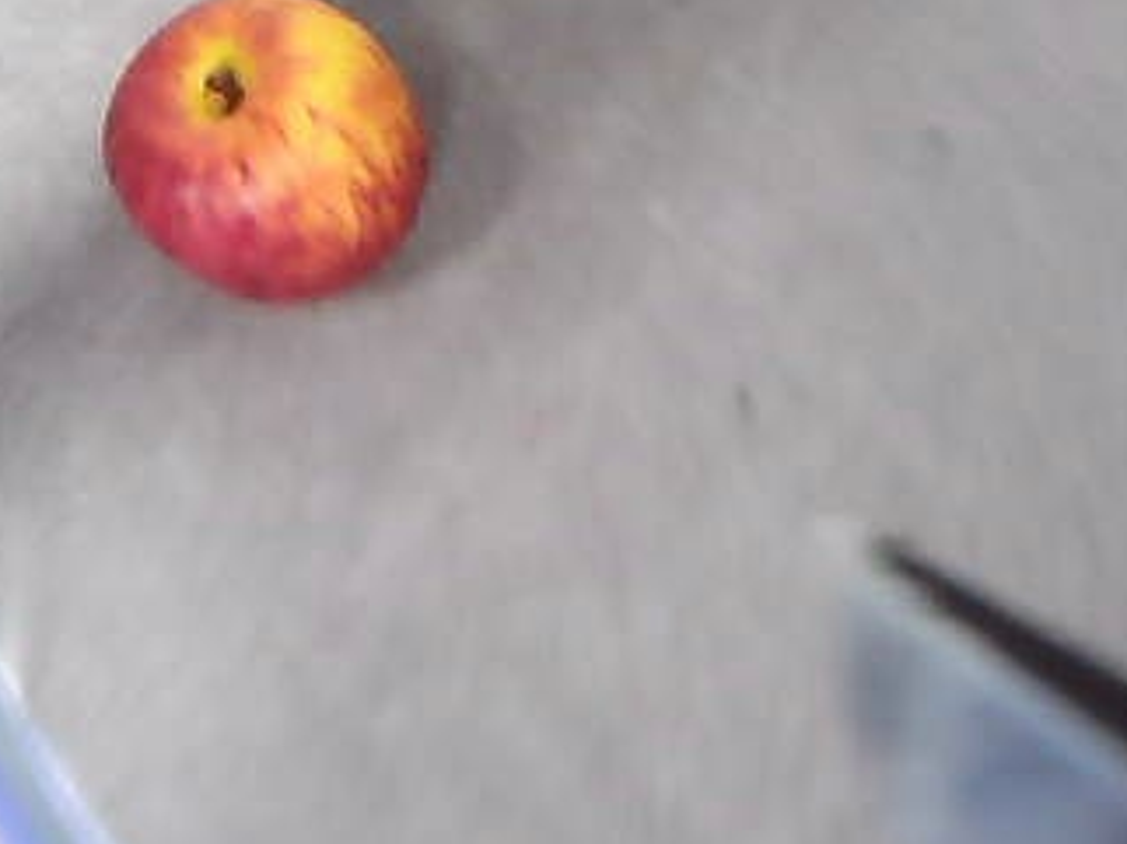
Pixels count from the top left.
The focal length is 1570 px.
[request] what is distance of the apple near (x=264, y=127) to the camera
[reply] 36.3 centimetres.
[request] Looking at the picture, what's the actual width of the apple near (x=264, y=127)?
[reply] 7.7 centimetres.
